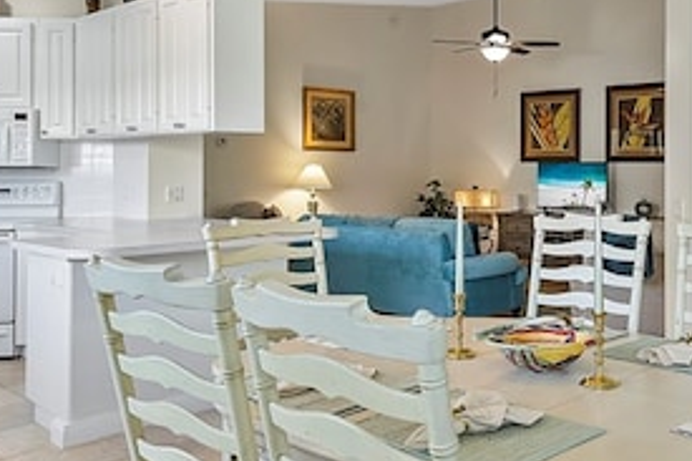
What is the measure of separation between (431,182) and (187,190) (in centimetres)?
362

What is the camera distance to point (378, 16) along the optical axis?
27.6ft

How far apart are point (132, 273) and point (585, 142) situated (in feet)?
19.8

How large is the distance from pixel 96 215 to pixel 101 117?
81 centimetres

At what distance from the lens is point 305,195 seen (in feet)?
26.9

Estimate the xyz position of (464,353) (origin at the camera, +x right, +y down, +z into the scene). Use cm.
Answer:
(34, 34, 224)

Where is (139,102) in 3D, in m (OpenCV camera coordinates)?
(-1.21, -0.80, 5.11)

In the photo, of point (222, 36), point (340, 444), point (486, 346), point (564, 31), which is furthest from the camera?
point (564, 31)

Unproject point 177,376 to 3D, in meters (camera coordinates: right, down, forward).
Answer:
(-0.32, 0.28, 1.71)

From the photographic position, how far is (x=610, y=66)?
6.84m

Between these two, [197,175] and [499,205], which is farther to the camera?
[499,205]

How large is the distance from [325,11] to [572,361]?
21.9 feet

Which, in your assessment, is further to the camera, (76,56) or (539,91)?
(539,91)

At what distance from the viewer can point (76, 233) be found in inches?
189

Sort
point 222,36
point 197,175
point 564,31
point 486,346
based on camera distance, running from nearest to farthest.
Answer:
point 486,346 < point 222,36 < point 197,175 < point 564,31

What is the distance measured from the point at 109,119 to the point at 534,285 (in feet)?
11.4

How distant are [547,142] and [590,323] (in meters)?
4.81

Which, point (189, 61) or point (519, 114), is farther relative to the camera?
point (519, 114)

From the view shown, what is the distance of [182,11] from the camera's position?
4.73 metres

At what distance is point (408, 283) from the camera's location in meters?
5.02

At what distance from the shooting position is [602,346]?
206 centimetres

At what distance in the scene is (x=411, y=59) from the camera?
8.56 m

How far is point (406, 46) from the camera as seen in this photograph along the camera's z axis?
8525mm
